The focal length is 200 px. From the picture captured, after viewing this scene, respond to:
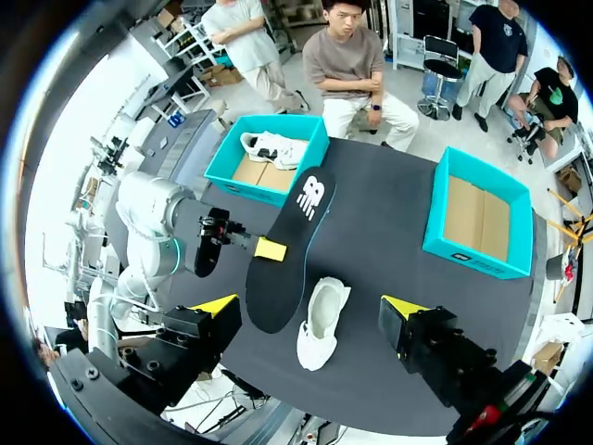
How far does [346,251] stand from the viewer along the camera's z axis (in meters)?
0.572

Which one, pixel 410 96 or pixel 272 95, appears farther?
pixel 410 96

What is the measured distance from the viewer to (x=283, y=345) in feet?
1.758

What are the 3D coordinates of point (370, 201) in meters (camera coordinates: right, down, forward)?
(0.187, -0.084, 0.595)

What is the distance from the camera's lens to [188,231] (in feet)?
0.804

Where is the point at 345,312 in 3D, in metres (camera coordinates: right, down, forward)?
(0.099, 0.246, 0.523)

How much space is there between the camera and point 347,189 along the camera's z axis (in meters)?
0.624

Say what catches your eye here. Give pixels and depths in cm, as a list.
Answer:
- shoe (320, 334): 42.0 cm
- insole (287, 242): 26.9 cm

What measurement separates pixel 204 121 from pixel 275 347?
1.349 meters

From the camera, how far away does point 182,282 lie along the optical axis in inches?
27.50

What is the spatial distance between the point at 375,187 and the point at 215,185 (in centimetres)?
66.6

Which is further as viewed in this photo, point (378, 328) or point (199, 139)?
point (199, 139)

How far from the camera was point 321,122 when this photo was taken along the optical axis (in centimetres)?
56.4

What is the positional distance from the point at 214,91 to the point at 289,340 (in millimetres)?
3992

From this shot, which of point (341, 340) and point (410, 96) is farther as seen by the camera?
point (410, 96)

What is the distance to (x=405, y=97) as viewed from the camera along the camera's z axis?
5.449 feet

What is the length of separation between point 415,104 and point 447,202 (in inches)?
72.29

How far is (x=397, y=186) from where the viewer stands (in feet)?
1.918
